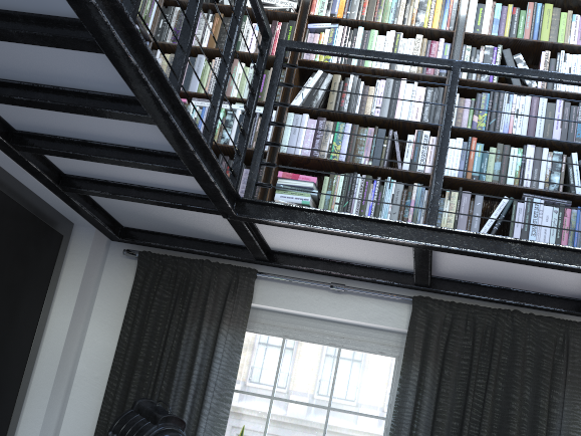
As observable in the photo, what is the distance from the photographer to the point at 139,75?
2725 mm

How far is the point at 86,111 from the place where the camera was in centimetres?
316

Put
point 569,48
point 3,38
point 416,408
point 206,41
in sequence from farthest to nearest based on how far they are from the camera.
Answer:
point 206,41, point 569,48, point 416,408, point 3,38

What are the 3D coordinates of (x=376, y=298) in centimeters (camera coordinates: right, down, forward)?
(47, 44, 484)

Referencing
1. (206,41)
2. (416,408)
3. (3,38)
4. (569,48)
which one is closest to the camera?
(3,38)

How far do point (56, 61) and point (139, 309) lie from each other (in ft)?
7.14

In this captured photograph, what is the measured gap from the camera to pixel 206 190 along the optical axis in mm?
3774

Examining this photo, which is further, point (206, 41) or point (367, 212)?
point (206, 41)

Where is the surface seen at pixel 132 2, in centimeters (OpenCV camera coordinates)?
(-46, -64, 263)

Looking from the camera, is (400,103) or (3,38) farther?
(400,103)

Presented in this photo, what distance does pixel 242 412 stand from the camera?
491 centimetres

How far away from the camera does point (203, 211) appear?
4.16 meters

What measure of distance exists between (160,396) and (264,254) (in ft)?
3.02

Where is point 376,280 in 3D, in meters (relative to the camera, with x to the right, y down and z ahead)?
(0.47, 0.34, 4.79)

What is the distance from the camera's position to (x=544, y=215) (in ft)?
15.0

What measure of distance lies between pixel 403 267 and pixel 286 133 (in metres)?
0.99

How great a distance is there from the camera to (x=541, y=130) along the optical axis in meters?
4.72

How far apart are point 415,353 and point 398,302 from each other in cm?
31

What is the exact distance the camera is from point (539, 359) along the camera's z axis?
4512mm

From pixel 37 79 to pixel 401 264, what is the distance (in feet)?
7.32

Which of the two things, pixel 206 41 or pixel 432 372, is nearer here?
pixel 432 372

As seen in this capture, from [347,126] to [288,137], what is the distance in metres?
0.33

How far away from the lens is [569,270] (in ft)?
12.6
